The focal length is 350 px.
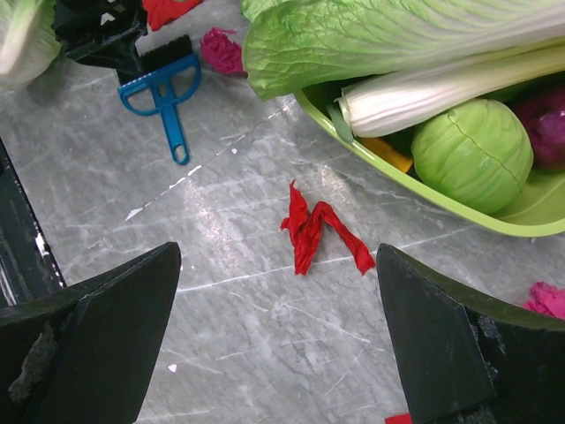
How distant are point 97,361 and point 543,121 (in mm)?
336

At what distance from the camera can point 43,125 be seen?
0.448 m

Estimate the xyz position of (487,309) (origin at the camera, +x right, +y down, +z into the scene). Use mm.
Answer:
(45, 22, 77)

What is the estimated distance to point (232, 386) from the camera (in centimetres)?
35.4

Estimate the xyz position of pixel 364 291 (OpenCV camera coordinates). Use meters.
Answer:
(0.074, 0.080, 0.344)

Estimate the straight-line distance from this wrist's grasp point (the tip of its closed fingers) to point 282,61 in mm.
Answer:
159

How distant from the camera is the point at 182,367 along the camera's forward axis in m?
0.366

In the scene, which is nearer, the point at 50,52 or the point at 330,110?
the point at 330,110

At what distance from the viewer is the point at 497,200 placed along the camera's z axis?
26.5cm

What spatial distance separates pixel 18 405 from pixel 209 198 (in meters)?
0.329

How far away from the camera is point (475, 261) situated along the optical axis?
32.9cm

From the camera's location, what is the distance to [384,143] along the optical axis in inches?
13.33

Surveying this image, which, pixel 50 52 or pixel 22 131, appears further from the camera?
pixel 22 131

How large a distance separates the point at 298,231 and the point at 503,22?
0.747 ft

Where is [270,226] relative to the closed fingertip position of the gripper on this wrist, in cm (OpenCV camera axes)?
(-1.4, -0.1, 22.2)

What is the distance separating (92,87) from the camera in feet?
1.451

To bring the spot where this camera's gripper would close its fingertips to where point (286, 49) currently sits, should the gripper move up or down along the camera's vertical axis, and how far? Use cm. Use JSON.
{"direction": "up", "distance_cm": 13.1}

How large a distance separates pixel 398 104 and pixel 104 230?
350mm

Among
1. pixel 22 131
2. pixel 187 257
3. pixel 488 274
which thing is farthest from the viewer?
pixel 22 131

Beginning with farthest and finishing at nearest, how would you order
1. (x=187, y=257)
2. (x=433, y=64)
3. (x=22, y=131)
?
1. (x=22, y=131)
2. (x=187, y=257)
3. (x=433, y=64)

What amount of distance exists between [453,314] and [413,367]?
0.035 m

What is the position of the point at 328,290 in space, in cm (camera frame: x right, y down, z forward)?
(4.0, 8.1, 35.0)

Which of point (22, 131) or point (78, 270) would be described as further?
point (22, 131)

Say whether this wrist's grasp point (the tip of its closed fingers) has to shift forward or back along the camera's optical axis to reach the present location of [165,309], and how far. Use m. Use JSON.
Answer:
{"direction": "back", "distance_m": 0.018}

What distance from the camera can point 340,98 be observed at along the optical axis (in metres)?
0.287

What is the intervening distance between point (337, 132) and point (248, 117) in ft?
0.499

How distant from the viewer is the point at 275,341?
0.353 metres
